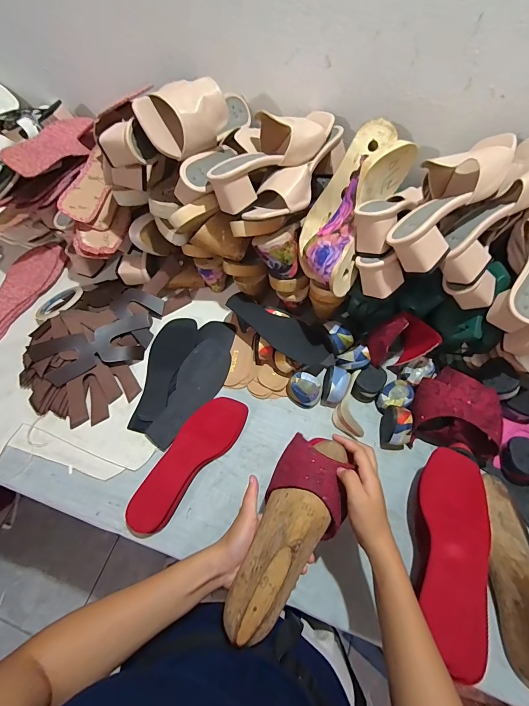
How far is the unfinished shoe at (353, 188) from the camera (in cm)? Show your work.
Edges: (390, 122), (310, 280)
True size parallel to the image plane: about 27.2 cm
Size in pixels = sqrt((390 - 310)^2 + (280 - 122)^2) = 177 px
Focal length: about 350 px
Depth = focal length * true size / size in pixels = 350 * 27.2 / 177 = 53.8 cm
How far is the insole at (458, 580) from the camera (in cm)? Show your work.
Edges: (454, 450), (457, 683)
True size parallel to the image plane: about 29.9 cm
Size in pixels = sqrt((457 - 454)^2 + (683 - 450)^2) = 233 px
Depth = focal length * true size / size in pixels = 350 * 29.9 / 233 = 44.9 cm
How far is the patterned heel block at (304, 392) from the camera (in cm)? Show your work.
Edges: (304, 372), (305, 408)
True size parallel to the image plane: about 6.5 cm
Size in pixels = sqrt((305 - 304)^2 + (408 - 372)^2) = 36 px
Depth = focal length * true size / size in pixels = 350 * 6.5 / 36 = 63.2 cm
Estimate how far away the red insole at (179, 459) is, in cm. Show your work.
Edges: (237, 400), (128, 530)
True size parallel to the image plane: about 27.0 cm
Size in pixels = sqrt((237 - 128)^2 + (530 - 400)^2) = 170 px
Depth = focal length * true size / size in pixels = 350 * 27.0 / 170 = 55.6 cm
